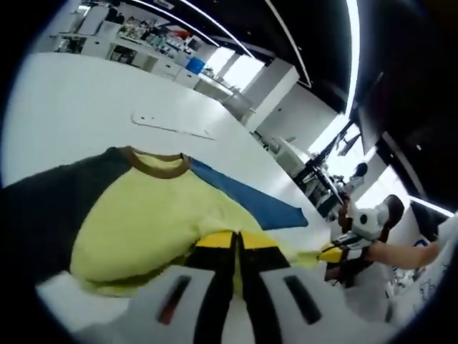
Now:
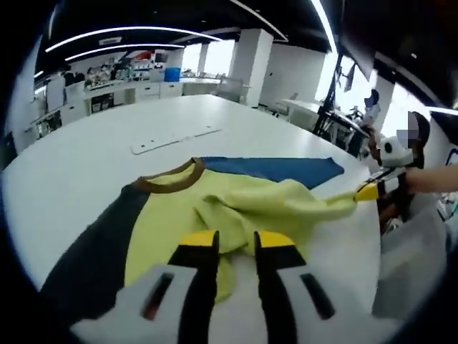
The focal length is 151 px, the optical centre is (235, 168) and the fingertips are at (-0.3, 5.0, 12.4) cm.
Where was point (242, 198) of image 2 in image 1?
[213, 212]
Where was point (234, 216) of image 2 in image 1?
[201, 226]
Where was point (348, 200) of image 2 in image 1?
[313, 257]
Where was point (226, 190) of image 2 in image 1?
[201, 197]
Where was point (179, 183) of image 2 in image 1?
[161, 170]
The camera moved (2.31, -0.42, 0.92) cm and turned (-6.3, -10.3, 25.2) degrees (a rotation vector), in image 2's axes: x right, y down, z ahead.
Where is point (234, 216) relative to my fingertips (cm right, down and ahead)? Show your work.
Match in image 1: (201, 226)
Lens distortion: small
Corrected for the turn = (201, 226) rotated by (6.3, 10.3, -25.2) degrees = (252, 210)
Parallax in x = 252 - 234 = 18 px
Pixels from centre = 252 - 235 = 17 px
Depth = (focal length * move right - pixels from centre * move ahead) / parallax = (151 * 2.31 - 17 * 0.92) / 18 = (348.81 - 15.64) / 18 = 333.17 / 18 = 18.5 cm
Right of the camera ~ -0.1 cm
Down from the camera ~ 6.2 cm
From the fingertips = (right, down, depth) - fingertips = (-0.1, 6.2, 18.5) - (-0.3, 5.0, 12.4) = (0.2, 1.2, 6.1) cm
Between the fingers? no
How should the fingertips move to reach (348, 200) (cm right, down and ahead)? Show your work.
Match in image 1: (313, 257)
Lens distortion: too large to triangulate
Estimated depth ~ 20.9 cm
Right of the camera ~ 20.1 cm
Down from the camera ~ 5.7 cm
From the fingertips = (right, down, depth) - fingertips = (20.1, 5.7, 20.9) - (-0.3, 5.0, 12.4) = (20.4, 0.7, 8.5) cm
Between the fingers? no
